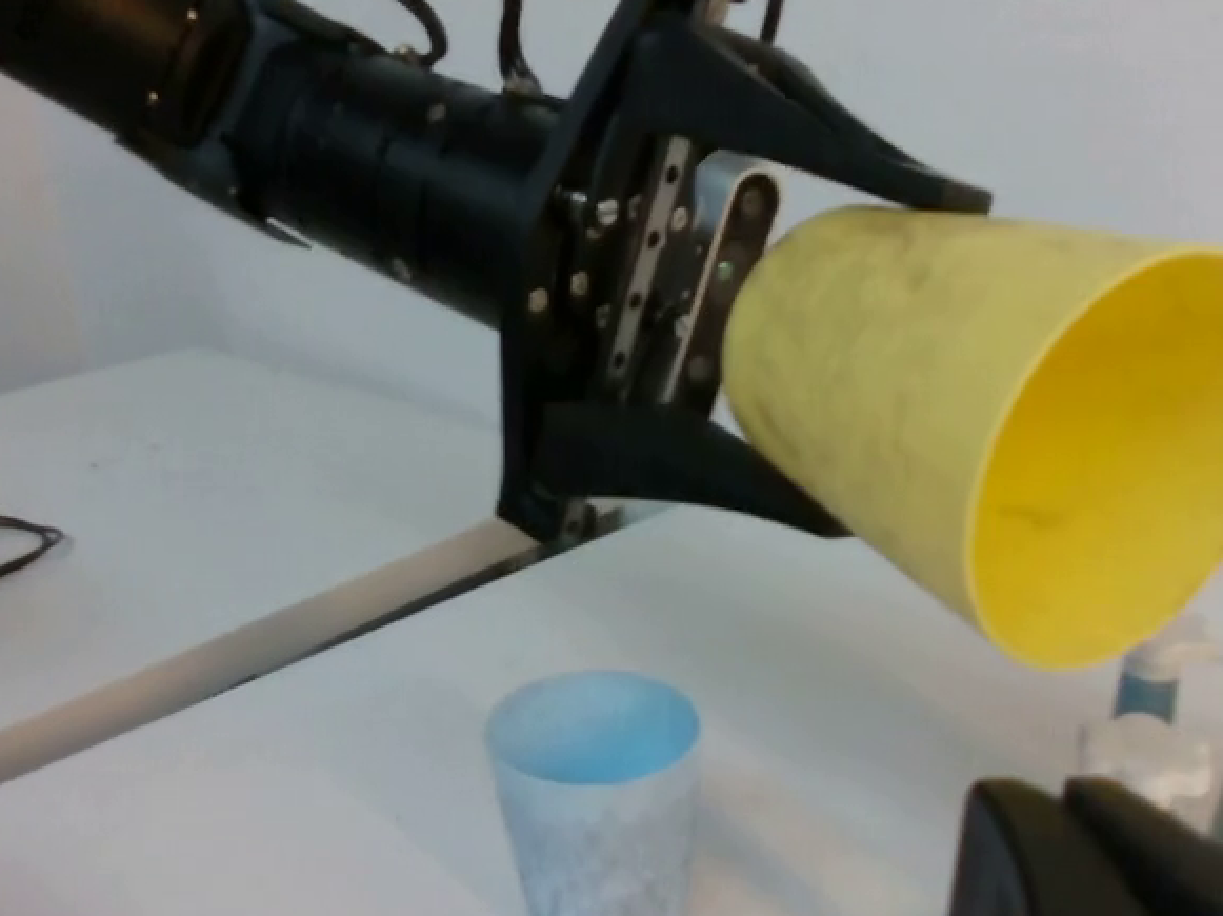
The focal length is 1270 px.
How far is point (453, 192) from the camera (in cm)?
30.1
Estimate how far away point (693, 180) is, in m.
0.293
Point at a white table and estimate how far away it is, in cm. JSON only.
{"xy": [299, 822], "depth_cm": 55.0}
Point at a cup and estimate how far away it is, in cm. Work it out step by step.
Pixel: (929, 401)
Edges: (959, 613), (991, 220)
Size in the image = √((991 - 959)² + (613 - 220)²) = 394 px
True size ≈ 6.8 cm
Distance from the camera = focal length × true size / size in the image = 1270 × 6.8 / 394 = 21.9 cm
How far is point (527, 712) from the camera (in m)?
0.459
